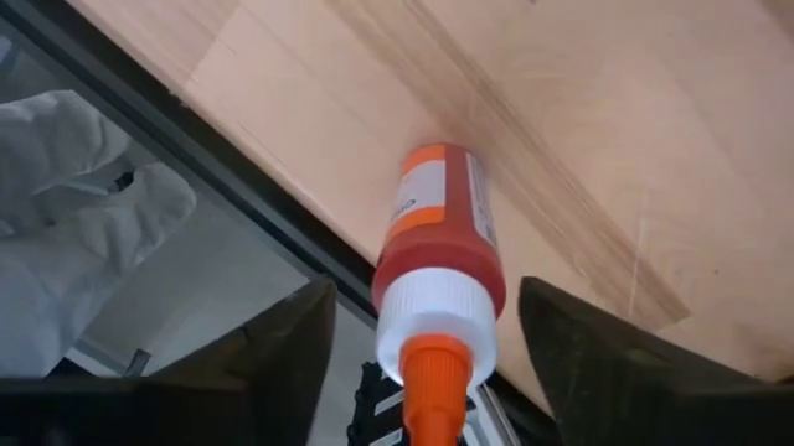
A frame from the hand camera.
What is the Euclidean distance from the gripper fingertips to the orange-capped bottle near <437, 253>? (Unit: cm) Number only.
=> 2.5
